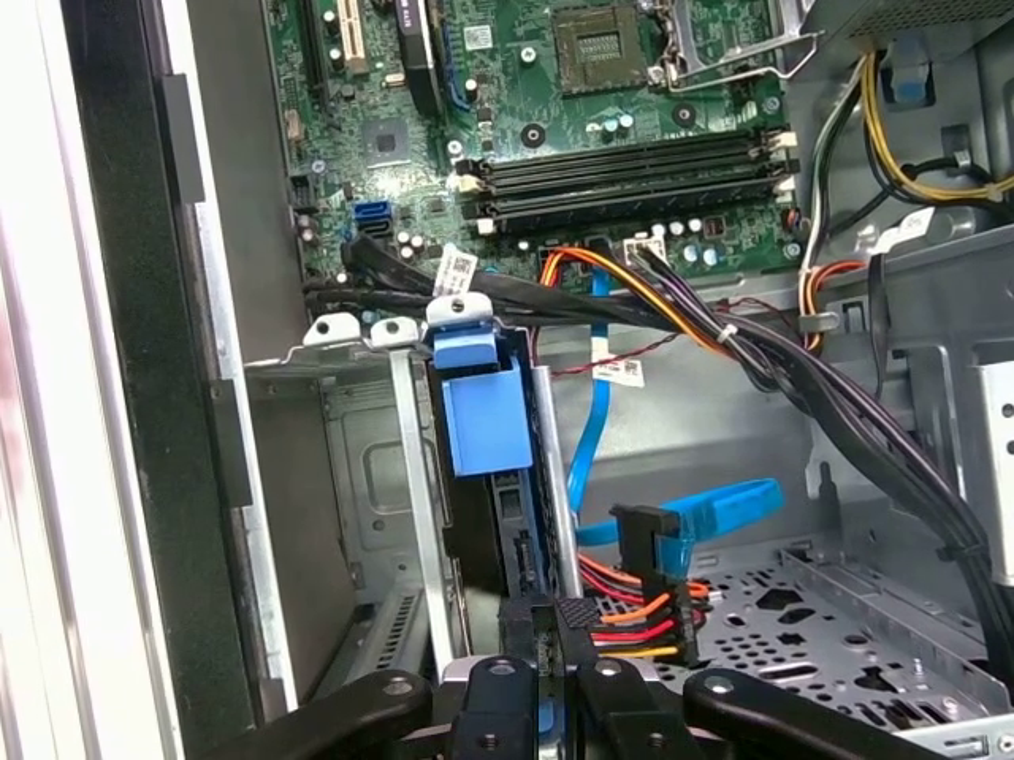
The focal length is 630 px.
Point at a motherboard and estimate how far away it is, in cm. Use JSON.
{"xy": [504, 130], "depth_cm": 30.5}
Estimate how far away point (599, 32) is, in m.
0.30
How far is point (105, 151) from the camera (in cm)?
14.7
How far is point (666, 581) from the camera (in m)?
0.19
